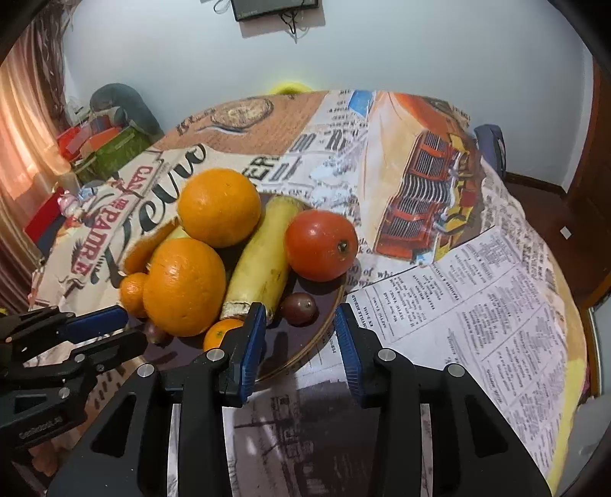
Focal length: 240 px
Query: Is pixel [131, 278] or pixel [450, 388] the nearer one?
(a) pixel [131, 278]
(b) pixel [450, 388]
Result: b
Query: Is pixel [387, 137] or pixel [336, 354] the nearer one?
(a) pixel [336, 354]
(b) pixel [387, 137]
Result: a
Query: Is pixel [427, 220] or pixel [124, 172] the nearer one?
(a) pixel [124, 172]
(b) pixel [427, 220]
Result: b
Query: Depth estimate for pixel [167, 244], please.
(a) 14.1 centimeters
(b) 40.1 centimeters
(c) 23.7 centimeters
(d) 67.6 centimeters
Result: a
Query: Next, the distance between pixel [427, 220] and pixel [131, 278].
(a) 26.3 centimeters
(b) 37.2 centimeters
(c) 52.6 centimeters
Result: a
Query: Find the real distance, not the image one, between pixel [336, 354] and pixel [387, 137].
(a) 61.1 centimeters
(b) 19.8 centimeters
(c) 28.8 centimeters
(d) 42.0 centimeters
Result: c
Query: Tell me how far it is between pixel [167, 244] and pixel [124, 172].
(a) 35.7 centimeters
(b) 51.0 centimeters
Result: a
